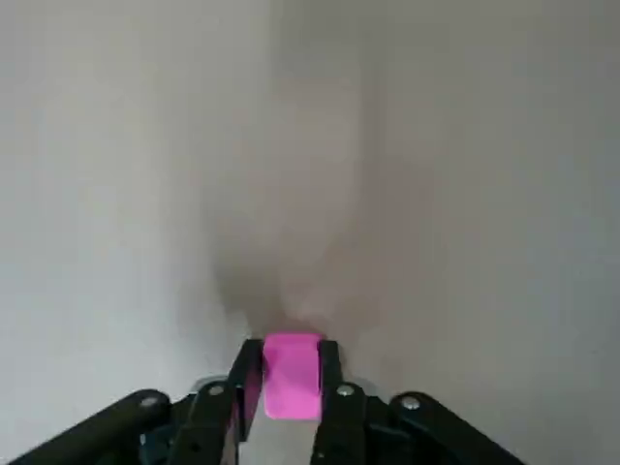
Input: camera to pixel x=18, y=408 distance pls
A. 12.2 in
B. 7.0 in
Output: B.
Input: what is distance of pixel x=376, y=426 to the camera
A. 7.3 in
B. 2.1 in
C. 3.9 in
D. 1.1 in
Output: C.
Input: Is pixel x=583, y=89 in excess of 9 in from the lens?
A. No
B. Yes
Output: A.
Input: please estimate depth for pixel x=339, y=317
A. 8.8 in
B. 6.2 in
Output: B.
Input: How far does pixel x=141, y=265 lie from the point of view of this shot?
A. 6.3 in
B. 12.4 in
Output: A.
